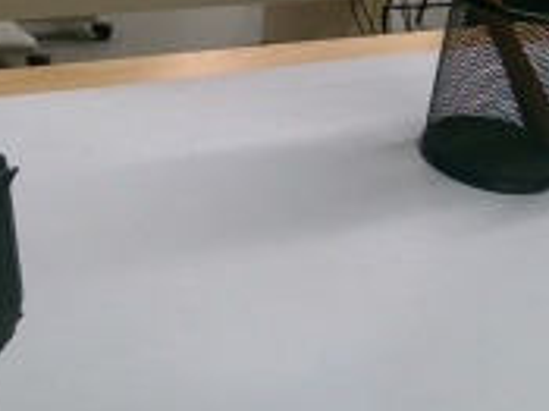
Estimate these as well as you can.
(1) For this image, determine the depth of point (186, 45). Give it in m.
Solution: 2.202 m.
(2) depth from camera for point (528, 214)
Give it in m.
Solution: I'd say 0.353 m.
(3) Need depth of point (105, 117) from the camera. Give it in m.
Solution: That's 0.402 m.
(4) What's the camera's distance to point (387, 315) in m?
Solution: 0.278 m, roughly.
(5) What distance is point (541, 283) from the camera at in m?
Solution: Roughly 0.304 m.
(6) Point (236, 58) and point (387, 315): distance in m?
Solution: About 0.335 m apart.
